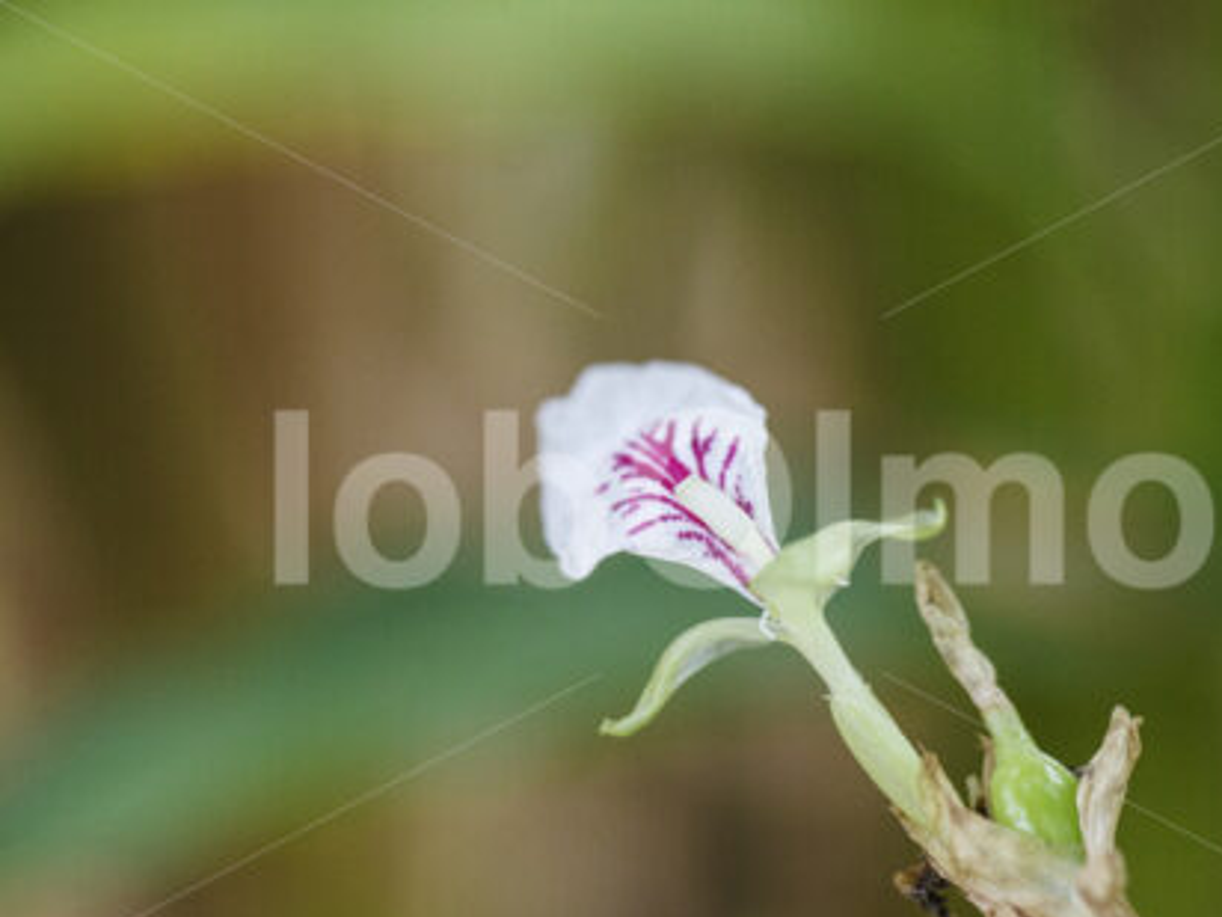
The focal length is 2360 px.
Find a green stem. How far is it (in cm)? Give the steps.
Pixel: (855, 707)
Opposite edges: (790, 595), (923, 820)
Span in the image = √((923 − 790)² + (820 − 595)²) = 261 px
True span ≈ 1.6 cm
Distance from the camera = focal length × true span ÷ span in the image = 2360 × 1.6 ÷ 261 = 14.5 cm
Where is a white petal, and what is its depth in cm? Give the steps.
Pixel: (648, 467)
Opposite edges: (541, 449), (766, 488)
Span in the image = √((766 − 541)² + (488 − 449)²) = 228 px
True span ≈ 1.6 cm
Distance from the camera = focal length × true span ÷ span in the image = 2360 × 1.6 ÷ 228 = 16.6 cm
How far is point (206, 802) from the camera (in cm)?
20.0
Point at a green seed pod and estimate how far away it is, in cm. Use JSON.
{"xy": [1033, 787], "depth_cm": 13.6}
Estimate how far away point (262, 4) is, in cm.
20.7
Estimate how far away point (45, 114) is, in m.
0.210
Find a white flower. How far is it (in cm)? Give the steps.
Pixel: (710, 523)
Opposite edges: (573, 387), (917, 814)
Span in the image = √((917 − 573)² + (814 − 387)²) = 548 px
True span ≈ 3.8 cm
Distance from the camera = focal length × true span ÷ span in the image = 2360 × 3.8 ÷ 548 = 16.4 cm
